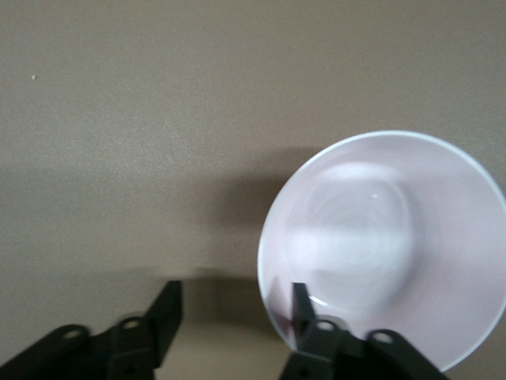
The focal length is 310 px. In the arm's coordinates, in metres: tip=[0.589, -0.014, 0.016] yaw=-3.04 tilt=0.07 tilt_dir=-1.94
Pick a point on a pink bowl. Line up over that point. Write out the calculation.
Pink bowl: pixel (387, 246)
Going straight down, the gripper lands at: (237, 296)
Offset right in the image: about 0.089 m
Offset up in the image: about 0.029 m
Image right, in the arm's axes = (cos(yaw), sin(yaw)) = (cos(-3.04), sin(-3.04)) = (-0.995, -0.101)
Image up, in the arm's axes = (-sin(yaw), cos(yaw)) = (0.101, -0.995)
Move = offset right * image right + offset up * image up = 0.089 * (-0.995, -0.101) + 0.029 * (0.101, -0.995) = (-0.086, -0.038) m
Target = tip + move = (0.589, -0.014) + (-0.086, -0.038) = (0.503, -0.052) m
Distance to move = sqrt((-0.086)^2 + (-0.038)^2) = 0.094 m
Already lined up (within 0.02 m)? 0.094 >= 0.02, so no
